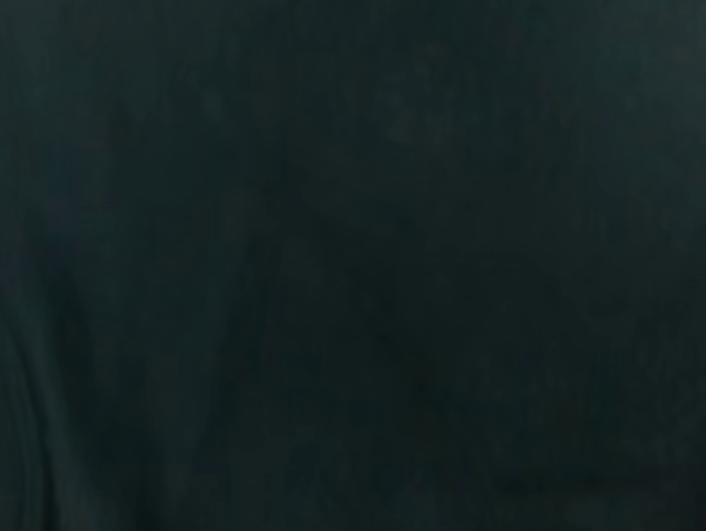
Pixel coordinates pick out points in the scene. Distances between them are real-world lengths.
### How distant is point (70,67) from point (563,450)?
0.171 metres

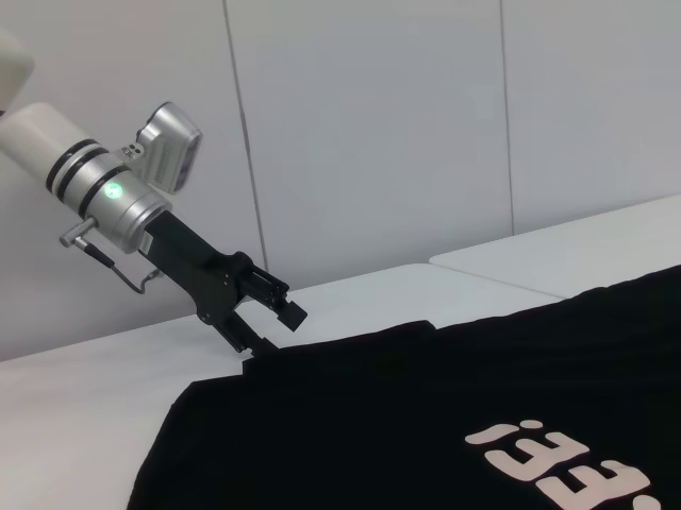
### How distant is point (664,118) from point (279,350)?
0.822 metres

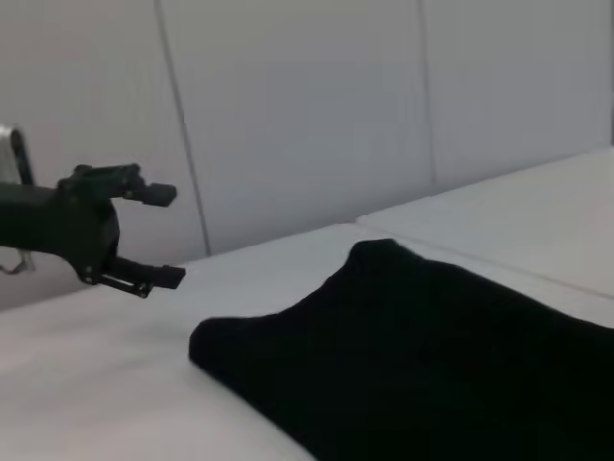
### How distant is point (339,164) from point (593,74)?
0.525 metres

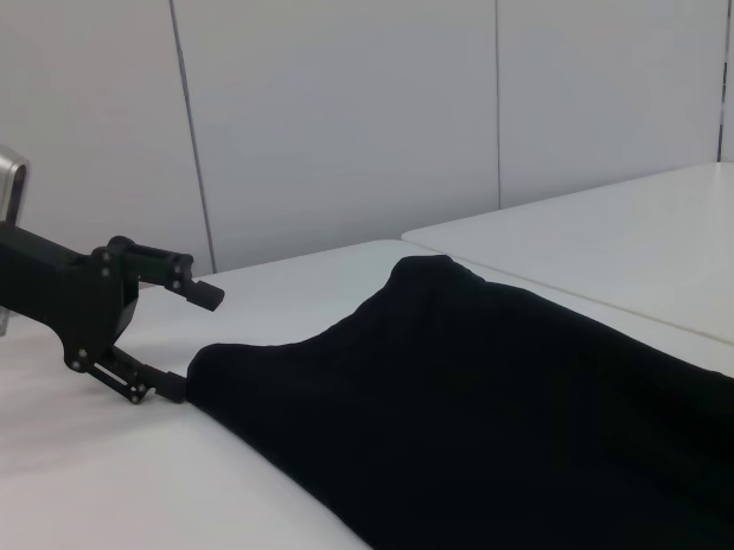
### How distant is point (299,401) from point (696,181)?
0.784 metres

